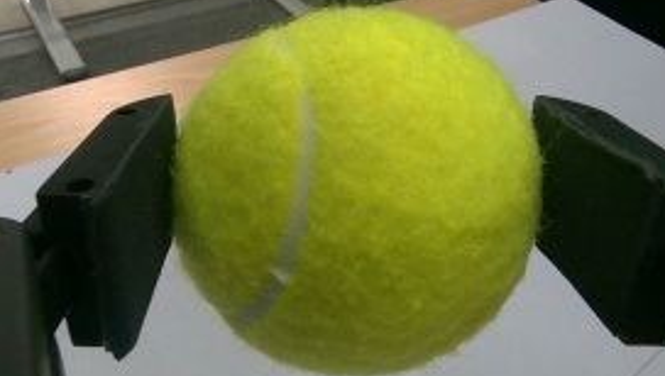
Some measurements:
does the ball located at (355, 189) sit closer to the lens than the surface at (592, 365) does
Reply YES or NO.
YES.
